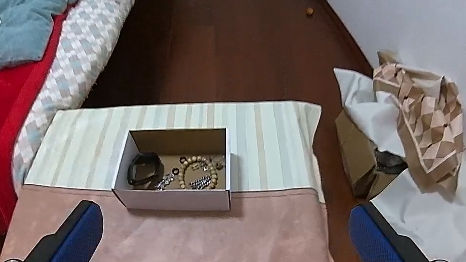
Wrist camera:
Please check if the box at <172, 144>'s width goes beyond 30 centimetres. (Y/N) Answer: N.
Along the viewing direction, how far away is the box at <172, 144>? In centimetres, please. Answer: 53.0 centimetres.
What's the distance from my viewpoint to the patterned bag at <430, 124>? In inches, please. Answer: 28.1 inches.
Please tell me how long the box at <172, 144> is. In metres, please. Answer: 0.199 metres.
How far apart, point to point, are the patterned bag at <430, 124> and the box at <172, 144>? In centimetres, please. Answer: 71.1 centimetres.
